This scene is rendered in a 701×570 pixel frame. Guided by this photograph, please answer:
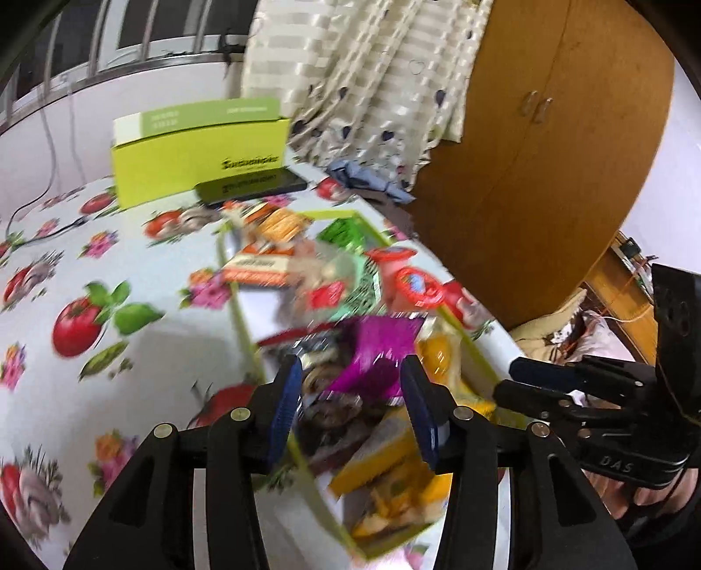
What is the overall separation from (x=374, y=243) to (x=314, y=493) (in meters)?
0.23

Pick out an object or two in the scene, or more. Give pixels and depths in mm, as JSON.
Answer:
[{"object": "wooden wardrobe", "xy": [548, 154], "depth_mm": 562}, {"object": "purple packet", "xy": [377, 351], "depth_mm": 139}]

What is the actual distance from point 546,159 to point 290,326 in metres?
0.86

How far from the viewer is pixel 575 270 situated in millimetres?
612

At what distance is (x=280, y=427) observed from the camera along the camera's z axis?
0.257ft

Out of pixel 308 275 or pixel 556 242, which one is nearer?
pixel 308 275

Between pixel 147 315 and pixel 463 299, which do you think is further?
pixel 463 299

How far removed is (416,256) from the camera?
1.031 ft

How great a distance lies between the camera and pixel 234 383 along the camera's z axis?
0.546 feet

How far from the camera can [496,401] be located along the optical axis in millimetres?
141

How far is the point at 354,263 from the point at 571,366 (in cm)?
17.8

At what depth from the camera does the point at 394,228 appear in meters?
0.34

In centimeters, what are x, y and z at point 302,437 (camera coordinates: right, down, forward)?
(-2.9, 8.9, 15.0)

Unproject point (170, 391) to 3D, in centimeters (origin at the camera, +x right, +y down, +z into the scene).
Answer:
(-12.2, 6.7, 14.6)

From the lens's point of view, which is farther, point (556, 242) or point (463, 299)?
point (556, 242)

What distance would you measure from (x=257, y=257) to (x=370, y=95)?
727 millimetres

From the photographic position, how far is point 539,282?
2.382 feet

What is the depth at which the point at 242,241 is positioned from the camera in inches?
7.87
